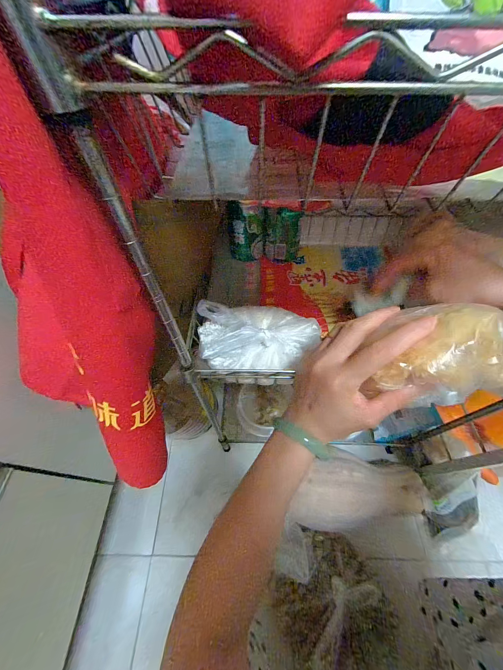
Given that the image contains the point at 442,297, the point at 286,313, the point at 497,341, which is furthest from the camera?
the point at 286,313

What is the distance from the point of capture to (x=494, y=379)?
18.8cm

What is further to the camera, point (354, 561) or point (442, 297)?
point (354, 561)

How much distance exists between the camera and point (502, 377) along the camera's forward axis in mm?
185

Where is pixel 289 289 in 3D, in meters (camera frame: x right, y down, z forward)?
(0.066, -0.079, 0.447)

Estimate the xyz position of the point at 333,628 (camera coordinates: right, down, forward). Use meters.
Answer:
(0.139, 0.495, 0.431)

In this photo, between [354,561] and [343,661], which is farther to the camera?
[354,561]

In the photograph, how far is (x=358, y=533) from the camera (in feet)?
1.801

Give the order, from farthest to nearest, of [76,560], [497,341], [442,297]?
[76,560]
[442,297]
[497,341]

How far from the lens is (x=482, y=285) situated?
251mm

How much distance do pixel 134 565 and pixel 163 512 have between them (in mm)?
102

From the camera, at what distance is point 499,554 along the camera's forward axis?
1.748 feet

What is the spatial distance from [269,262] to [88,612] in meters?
0.763

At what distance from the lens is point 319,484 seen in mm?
488

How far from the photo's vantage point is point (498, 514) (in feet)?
1.877

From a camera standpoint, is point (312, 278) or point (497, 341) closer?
point (497, 341)

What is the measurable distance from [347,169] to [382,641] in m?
0.689

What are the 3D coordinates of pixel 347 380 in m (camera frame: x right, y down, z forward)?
(0.079, 0.037, 0.210)

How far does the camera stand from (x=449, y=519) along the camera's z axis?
550 mm

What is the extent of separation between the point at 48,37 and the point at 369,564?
762 millimetres

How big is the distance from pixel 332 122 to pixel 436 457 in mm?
653

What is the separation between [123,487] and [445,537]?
735mm

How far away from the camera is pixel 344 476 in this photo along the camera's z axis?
1.617 feet
